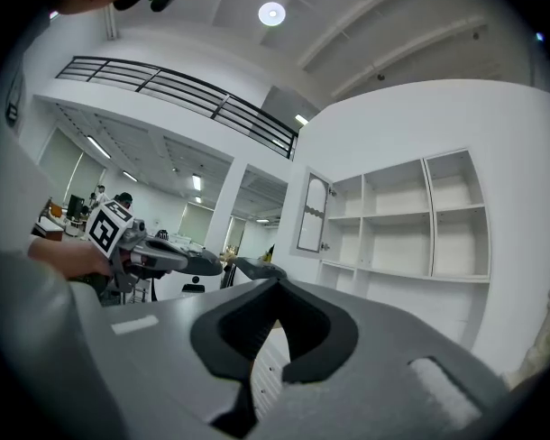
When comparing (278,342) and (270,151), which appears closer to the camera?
(278,342)

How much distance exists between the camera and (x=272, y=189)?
9.587ft

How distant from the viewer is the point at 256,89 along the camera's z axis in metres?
2.354

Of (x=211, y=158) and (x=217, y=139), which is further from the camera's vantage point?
(x=211, y=158)

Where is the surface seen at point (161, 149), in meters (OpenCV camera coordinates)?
(-2.176, -1.329, 1.999)

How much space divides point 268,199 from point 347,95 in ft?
12.515

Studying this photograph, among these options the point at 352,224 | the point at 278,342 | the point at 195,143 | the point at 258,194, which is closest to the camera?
the point at 278,342

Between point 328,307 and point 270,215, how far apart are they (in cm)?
510.3

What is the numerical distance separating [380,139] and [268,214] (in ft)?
14.511

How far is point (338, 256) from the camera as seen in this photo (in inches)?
41.08

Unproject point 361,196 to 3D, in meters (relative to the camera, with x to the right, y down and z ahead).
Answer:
(0.725, -0.199, 1.021)

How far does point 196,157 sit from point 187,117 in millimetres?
921

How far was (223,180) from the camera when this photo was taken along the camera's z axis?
3064 millimetres

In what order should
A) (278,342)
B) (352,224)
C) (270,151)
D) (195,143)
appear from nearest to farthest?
1. (278,342)
2. (352,224)
3. (195,143)
4. (270,151)

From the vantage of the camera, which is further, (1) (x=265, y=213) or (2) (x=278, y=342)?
(1) (x=265, y=213)

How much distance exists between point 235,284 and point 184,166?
9.764 feet

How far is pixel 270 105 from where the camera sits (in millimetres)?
3305

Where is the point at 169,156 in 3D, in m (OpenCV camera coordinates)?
(-2.298, -1.361, 2.389)

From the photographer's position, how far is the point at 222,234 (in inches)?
65.27

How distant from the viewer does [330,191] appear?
1021mm

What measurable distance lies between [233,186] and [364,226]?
1.571 metres

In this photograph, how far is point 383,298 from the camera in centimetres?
67.3

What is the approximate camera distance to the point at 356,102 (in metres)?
1.233
